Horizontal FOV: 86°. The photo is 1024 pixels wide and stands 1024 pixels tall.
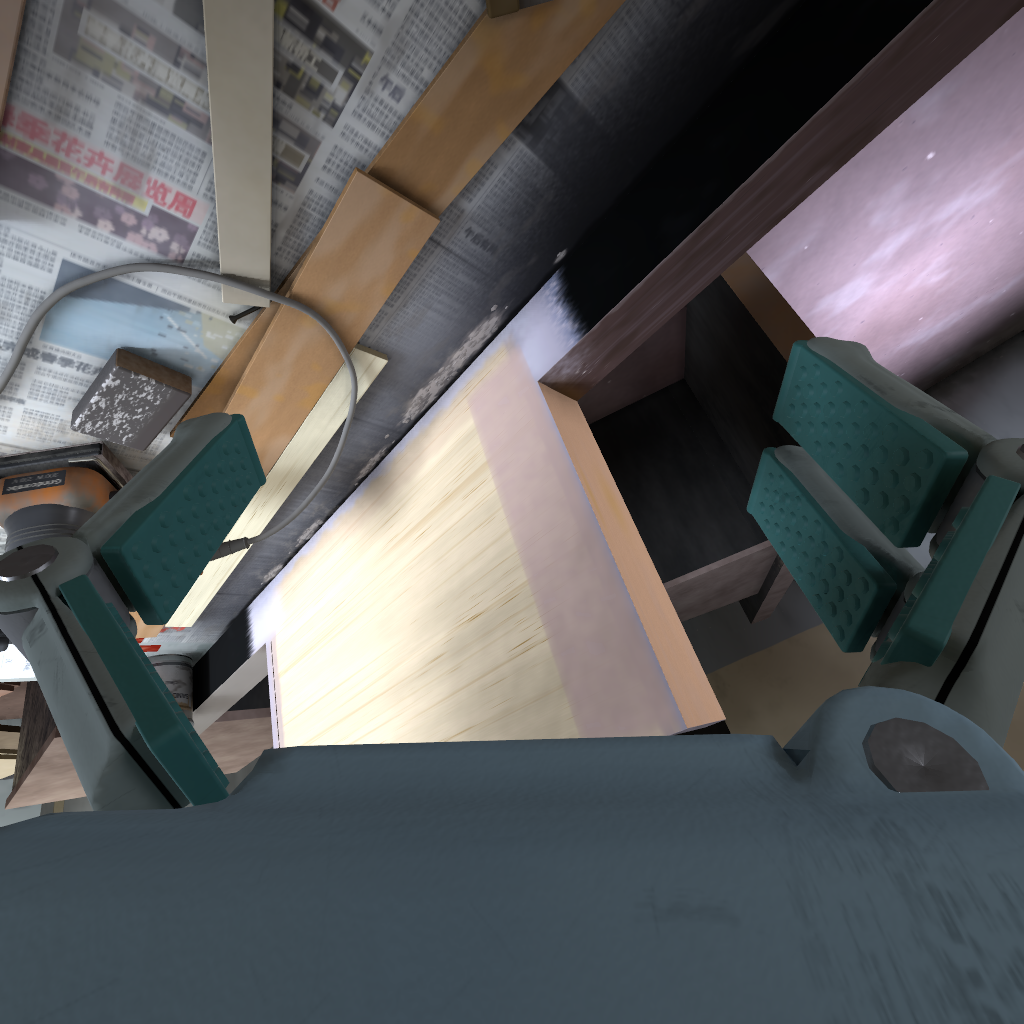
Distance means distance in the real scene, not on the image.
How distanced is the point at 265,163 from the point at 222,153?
25mm

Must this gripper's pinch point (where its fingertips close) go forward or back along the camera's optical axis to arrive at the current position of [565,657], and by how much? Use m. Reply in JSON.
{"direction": "forward", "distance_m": 0.305}

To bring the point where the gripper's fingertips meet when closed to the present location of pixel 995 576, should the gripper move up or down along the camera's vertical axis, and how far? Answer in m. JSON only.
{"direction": "down", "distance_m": 0.024}

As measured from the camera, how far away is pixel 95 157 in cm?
34.3

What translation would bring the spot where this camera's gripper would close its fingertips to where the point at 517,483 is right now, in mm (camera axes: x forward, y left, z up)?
(375, -5, 9)

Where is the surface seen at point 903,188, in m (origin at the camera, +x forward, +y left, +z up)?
(1.600, -1.147, 0.948)

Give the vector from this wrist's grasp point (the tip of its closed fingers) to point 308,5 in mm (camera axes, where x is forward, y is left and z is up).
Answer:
(184, 117, 273)

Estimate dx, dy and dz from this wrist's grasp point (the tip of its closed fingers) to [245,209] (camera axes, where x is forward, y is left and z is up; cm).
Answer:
(25.3, 18.7, 19.5)

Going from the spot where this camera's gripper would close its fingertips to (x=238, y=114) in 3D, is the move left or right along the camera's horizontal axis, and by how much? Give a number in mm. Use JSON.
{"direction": "left", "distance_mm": 168}

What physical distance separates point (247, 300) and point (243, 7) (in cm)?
18.8

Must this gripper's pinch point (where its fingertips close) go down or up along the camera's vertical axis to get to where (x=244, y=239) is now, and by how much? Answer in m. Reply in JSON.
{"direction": "up", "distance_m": 0.182}

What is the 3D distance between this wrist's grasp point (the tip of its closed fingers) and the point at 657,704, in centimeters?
30.3

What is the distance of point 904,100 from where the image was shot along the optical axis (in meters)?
0.38

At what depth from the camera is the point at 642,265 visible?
0.45 meters

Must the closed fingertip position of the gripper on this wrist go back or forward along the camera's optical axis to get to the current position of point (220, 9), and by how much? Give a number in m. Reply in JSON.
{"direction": "forward", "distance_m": 0.166}

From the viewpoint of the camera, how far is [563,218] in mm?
473

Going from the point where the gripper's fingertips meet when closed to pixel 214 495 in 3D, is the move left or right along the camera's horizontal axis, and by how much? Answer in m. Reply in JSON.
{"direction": "left", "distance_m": 0.061}

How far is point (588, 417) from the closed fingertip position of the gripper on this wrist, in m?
2.02

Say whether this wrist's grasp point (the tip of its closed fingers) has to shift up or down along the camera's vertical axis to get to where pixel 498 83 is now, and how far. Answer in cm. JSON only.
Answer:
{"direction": "up", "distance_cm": 27.2}
